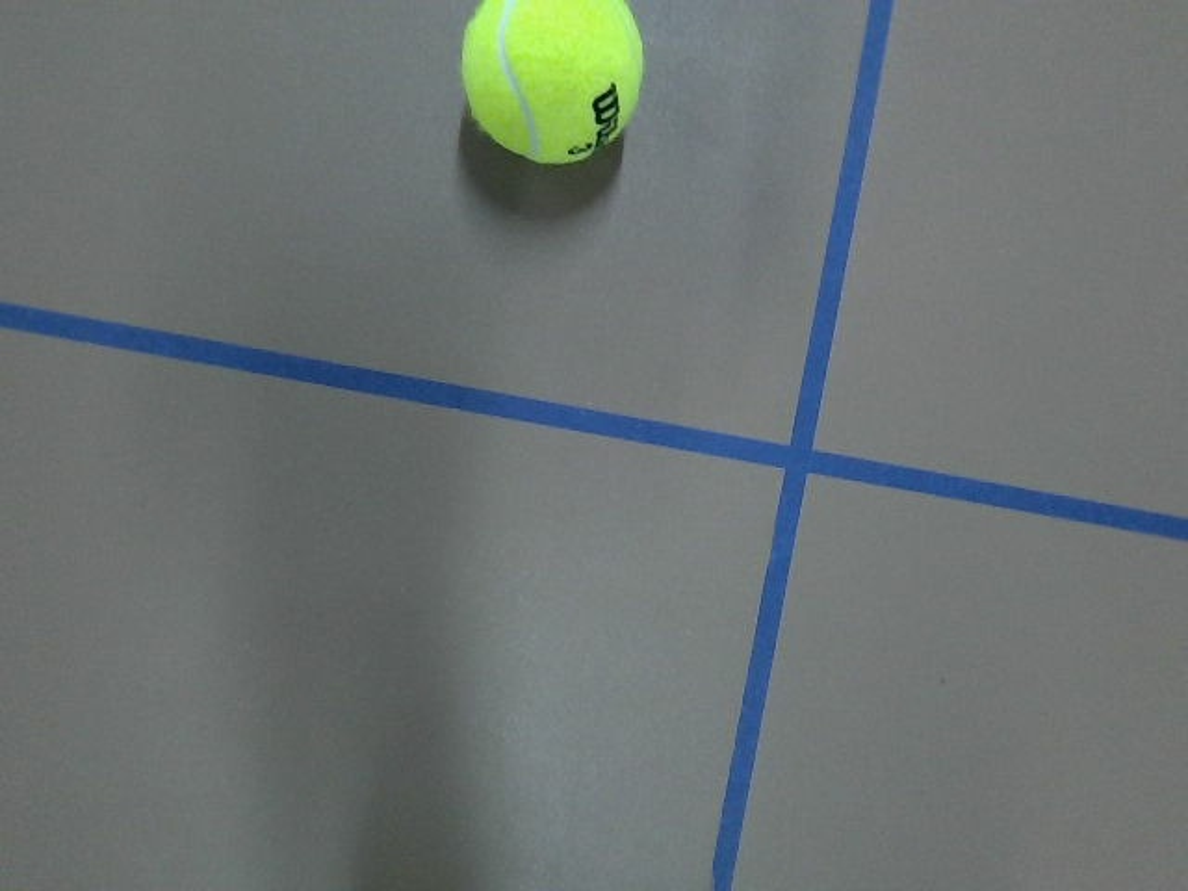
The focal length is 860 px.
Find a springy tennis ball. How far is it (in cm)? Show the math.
Position in the image: (550, 65)
Edges: (464, 81), (641, 81)
Size in pixels = 641 - 464 = 177 px
Physical size ≈ 6.4 cm
Depth = focal length * physical size / size in pixels = 860 * 6.4 / 177 = 31.1 cm
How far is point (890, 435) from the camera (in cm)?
37.3
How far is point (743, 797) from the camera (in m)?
0.373
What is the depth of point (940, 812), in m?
0.379
